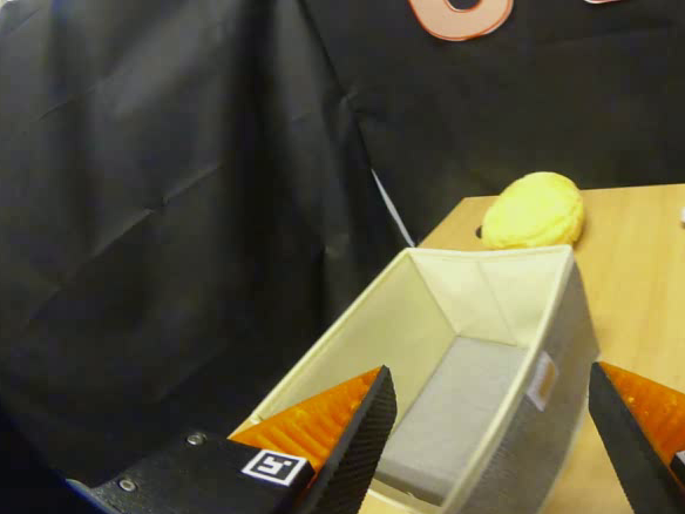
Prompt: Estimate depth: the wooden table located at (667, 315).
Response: Depth: 314 mm.

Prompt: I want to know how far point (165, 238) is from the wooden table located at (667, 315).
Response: roughly 965 mm

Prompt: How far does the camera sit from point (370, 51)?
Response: 868 mm.

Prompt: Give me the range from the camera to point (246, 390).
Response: The camera is 928 mm from point (246, 390).

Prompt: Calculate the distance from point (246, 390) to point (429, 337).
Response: Approximately 679 mm.

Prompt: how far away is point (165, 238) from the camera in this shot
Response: The camera is 859 mm from point (165, 238).

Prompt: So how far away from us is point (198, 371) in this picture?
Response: About 875 mm.

